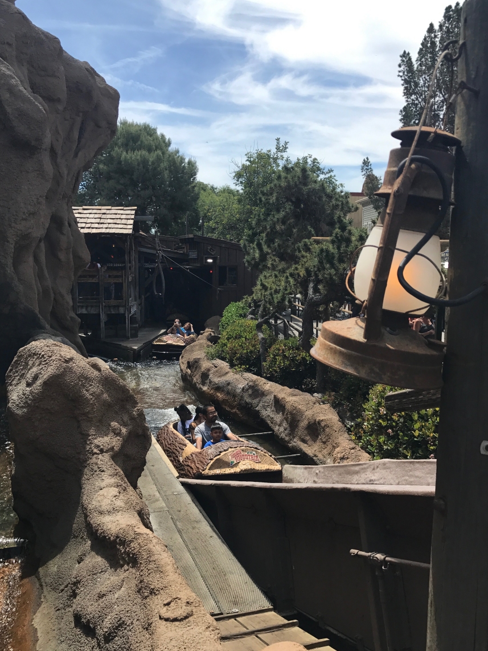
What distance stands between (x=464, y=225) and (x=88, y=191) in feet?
124

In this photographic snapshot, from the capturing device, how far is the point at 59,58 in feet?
39.5

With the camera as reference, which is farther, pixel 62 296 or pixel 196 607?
pixel 62 296

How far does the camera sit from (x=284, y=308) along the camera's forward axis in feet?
39.9

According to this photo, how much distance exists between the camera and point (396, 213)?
1.48 meters

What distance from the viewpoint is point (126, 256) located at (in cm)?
2025

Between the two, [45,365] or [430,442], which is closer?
[45,365]

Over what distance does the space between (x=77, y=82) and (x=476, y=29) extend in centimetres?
1383

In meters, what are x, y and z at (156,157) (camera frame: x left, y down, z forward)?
(5.90, -11.37, 35.28)

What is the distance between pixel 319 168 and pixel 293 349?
868 inches

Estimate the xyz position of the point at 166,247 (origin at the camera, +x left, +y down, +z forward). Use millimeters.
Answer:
(4199, -4228, 28217)

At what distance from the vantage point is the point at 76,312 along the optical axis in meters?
20.2

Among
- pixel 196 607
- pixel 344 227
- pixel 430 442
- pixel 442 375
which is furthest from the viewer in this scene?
pixel 344 227

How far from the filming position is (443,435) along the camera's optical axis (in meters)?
1.59

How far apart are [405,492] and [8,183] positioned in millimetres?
9349

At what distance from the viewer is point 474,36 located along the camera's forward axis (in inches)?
59.1

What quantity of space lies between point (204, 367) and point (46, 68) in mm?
8029

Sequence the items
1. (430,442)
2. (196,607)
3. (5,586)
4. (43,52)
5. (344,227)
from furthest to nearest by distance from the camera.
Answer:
(43,52) > (344,227) > (430,442) > (5,586) > (196,607)

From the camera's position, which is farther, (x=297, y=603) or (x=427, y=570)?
(x=297, y=603)

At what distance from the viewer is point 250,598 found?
4.16 meters

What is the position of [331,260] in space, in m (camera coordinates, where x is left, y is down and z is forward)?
(-1.55, -1.16, 9.25)

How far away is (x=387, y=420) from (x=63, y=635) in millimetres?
4505

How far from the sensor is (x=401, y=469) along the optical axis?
3.88 m
